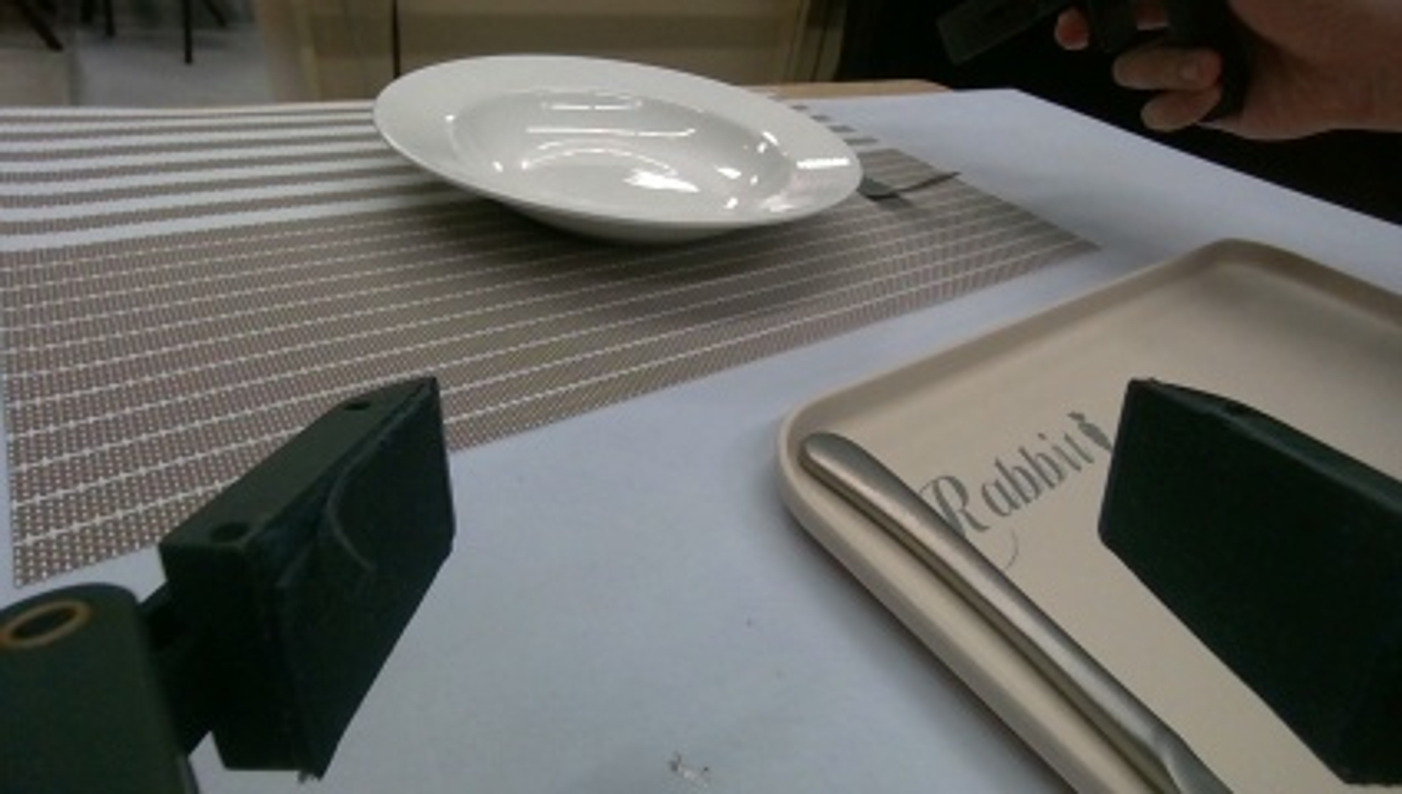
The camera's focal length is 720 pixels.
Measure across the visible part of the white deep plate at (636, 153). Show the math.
True size ≈ 19.6 cm
Opposite edges: (376, 116), (854, 185)
Apparent size = √((854 - 376)² + (185 - 116)²) = 483 px
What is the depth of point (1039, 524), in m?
0.20
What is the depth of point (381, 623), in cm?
7.7
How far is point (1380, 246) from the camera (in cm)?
46.9
